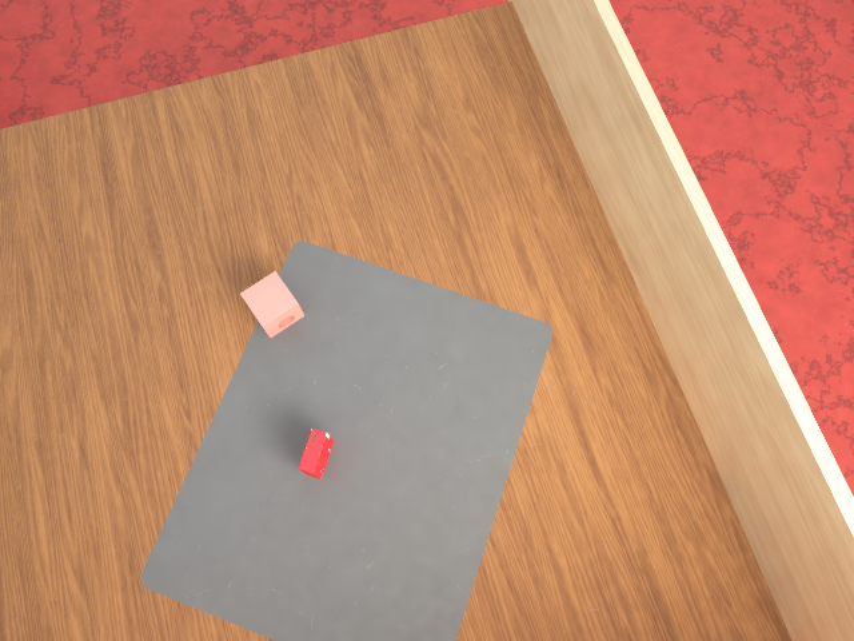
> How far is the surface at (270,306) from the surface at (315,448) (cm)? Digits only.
23
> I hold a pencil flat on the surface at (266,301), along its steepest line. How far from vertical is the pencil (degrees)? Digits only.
90
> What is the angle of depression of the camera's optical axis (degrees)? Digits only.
71
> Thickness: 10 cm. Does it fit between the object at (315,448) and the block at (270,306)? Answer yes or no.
Yes
